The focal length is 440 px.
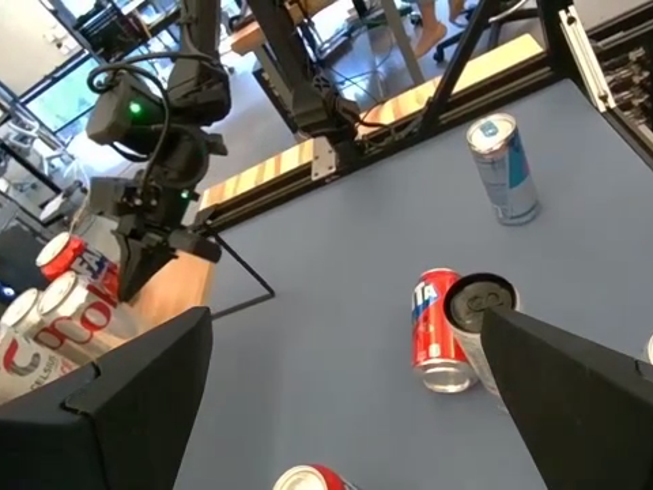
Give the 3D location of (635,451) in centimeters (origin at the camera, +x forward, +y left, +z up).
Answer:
(6.5, -4.5, -3.0)

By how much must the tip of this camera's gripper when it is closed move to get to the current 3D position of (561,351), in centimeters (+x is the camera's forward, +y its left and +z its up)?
(-3.0, -3.7, 0.1)

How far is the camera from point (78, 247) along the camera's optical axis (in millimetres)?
521

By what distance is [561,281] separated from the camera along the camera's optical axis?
1.587 feet

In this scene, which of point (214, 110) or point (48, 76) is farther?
point (48, 76)

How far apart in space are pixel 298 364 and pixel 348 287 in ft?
0.43

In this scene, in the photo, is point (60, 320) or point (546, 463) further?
point (60, 320)

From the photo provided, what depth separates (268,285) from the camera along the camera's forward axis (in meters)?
0.74

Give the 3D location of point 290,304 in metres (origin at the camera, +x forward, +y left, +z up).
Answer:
(0.678, 0.056, -0.091)

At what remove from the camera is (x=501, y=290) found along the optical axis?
0.33 m

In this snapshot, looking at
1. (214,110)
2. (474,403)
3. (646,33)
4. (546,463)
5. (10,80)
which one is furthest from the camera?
(10,80)

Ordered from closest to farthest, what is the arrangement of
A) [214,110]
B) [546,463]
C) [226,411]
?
[546,463]
[214,110]
[226,411]

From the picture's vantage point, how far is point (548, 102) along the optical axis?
2.270ft

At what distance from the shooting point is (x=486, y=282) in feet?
1.13

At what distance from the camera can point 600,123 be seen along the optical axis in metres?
0.61

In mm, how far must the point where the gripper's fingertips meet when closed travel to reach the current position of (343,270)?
559

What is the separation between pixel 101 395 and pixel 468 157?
70.5 cm

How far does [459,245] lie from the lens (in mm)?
590

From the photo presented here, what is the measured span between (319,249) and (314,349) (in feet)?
0.63

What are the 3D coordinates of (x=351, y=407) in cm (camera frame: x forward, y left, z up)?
(50.5, -2.8, -18.7)

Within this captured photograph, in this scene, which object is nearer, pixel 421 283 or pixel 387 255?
pixel 421 283

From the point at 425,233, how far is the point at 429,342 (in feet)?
0.76

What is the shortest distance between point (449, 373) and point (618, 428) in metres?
0.37

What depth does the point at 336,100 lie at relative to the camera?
29.55 inches

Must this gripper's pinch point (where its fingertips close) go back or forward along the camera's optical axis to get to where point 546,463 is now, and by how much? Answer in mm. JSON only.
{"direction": "back", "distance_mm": 25}

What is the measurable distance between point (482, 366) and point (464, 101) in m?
0.56

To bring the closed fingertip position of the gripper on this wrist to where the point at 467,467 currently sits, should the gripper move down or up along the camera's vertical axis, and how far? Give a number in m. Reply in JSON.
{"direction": "down", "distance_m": 0.184}
